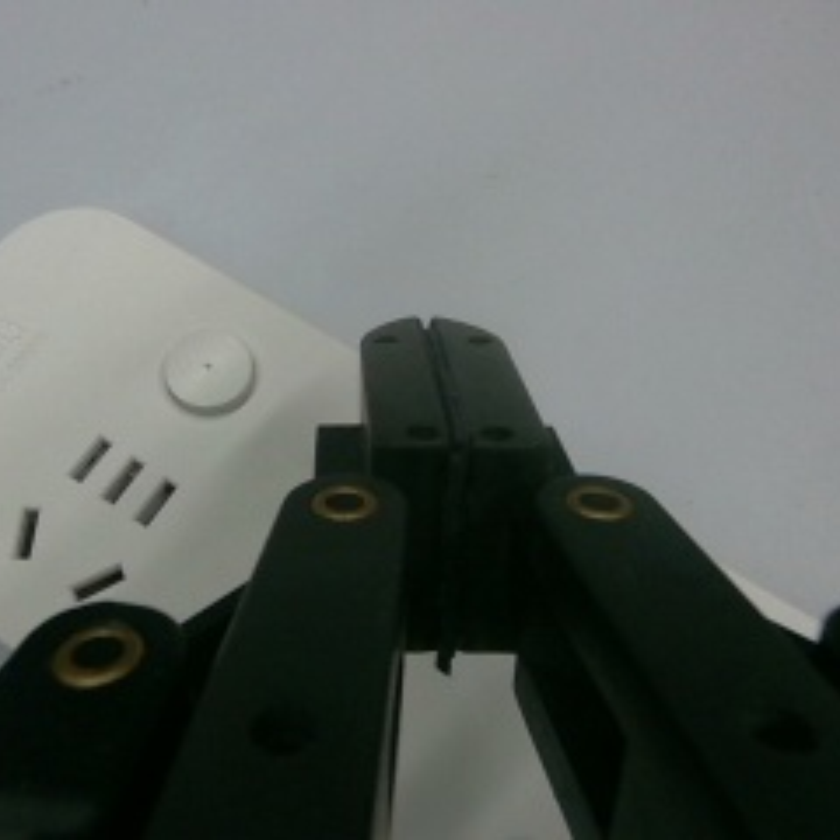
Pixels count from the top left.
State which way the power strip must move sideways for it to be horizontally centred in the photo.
right
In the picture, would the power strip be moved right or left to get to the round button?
right
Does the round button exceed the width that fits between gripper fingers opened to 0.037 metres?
no
